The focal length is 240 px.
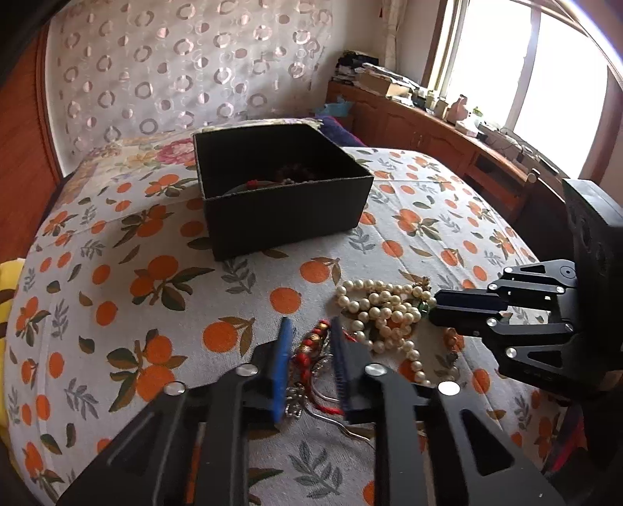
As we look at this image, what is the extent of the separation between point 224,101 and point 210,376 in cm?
208.3

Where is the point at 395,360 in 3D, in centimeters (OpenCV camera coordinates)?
(5.4, 6.1, 13.9)

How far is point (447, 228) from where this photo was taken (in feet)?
0.810

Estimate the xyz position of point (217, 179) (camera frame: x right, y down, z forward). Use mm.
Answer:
(-98, -90, 228)

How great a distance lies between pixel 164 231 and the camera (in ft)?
0.592

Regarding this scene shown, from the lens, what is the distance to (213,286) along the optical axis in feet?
0.510

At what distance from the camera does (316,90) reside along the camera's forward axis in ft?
5.745

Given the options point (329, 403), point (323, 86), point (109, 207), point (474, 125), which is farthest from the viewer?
point (323, 86)

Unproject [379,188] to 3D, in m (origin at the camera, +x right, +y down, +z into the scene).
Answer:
(0.084, -0.093, 0.274)

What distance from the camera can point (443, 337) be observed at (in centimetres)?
15.4

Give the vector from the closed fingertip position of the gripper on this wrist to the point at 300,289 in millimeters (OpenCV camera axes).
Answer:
(-7, -18, 34)

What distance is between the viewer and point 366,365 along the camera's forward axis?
8.0 centimetres

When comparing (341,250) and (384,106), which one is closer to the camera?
(341,250)

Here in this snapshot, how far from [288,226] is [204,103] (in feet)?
6.515

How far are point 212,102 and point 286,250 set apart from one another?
198.9 cm

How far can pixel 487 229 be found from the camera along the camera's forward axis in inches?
10.64

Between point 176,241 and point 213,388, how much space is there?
0.149 m

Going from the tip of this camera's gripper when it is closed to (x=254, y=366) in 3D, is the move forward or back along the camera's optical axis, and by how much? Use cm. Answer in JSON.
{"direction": "back", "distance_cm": 5.3}

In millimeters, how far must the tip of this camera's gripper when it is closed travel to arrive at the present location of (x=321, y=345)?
12

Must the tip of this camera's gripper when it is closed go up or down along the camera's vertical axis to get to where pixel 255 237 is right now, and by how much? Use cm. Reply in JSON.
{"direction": "up", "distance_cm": 5.5}

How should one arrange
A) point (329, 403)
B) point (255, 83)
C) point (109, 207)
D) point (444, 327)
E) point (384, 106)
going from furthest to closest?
point (255, 83)
point (384, 106)
point (109, 207)
point (444, 327)
point (329, 403)

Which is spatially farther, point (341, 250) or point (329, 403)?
point (341, 250)

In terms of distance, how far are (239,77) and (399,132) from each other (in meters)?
1.315

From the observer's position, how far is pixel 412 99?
1.388 meters

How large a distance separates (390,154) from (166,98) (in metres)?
1.878

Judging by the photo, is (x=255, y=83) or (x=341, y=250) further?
(x=255, y=83)

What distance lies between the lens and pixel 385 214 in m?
0.239
